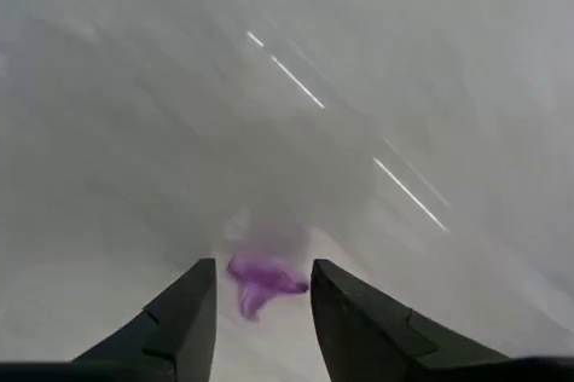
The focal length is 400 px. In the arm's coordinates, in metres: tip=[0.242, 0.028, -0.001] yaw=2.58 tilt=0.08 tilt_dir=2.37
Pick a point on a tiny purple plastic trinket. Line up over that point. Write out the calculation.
Tiny purple plastic trinket: pixel (266, 277)
Going straight down, the gripper lands at: (270, 269)
Offset right in the picture ~ -0.001 m
Offset up in the picture ~ -0.003 m
Picture right, in the arm's axes = (cos(yaw), sin(yaw)) = (cos(2.58), sin(2.58)) = (-0.846, 0.533)
Picture up, in the arm's axes = (-sin(yaw), cos(yaw)) = (-0.533, -0.846)
Move = offset right * picture right + offset up * picture up = -0.001 * (-0.846, 0.533) + (-0.003) * (-0.533, -0.846) = (0.002, 0.002) m
Target = tip + move = (0.242, 0.028) + (0.002, 0.002) = (0.244, 0.030) m
Distance to move = sqrt(0.002**2 + 0.002**2) = 0.003 m
Lined up before the move (within 0.02 m)? 0.003 < 0.02, so yes
